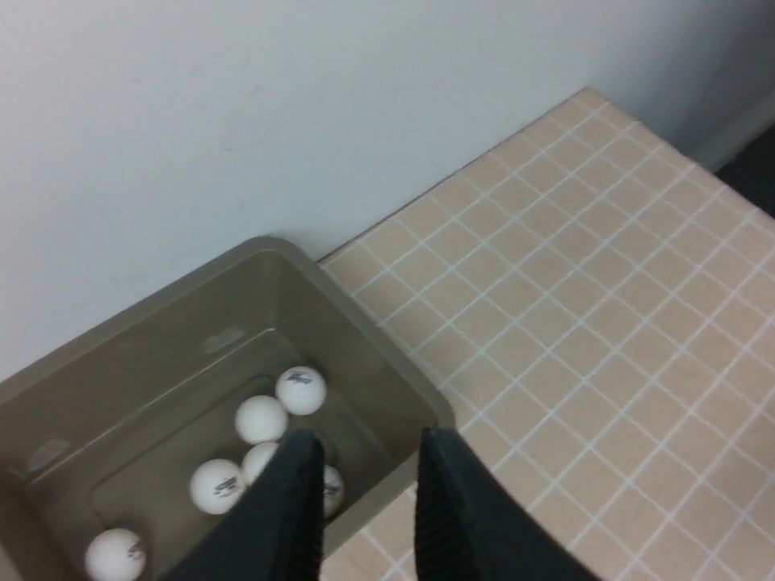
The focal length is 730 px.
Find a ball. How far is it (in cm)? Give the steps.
Pixel: (115, 553)
Opposite edges: (85, 554), (145, 554)
Size in the image = 145 − 85 = 60 px
True size ≈ 4.0 cm
Distance from the camera = focal length × true size ÷ size in the image = 730 × 4.0 ÷ 60 = 48.7 cm
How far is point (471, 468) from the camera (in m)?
0.101
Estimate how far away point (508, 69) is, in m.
0.693
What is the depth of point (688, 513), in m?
0.585
